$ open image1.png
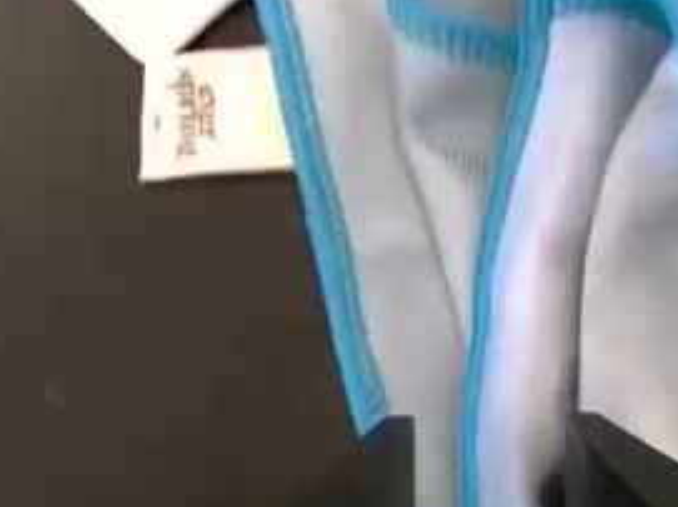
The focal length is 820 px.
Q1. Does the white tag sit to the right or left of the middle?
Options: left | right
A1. left

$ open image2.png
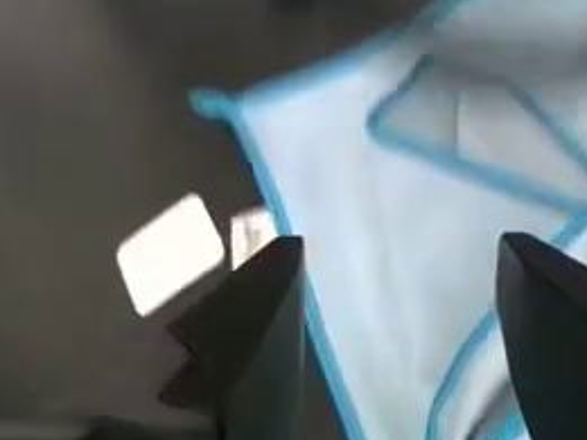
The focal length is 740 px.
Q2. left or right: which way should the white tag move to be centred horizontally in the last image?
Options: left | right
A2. right

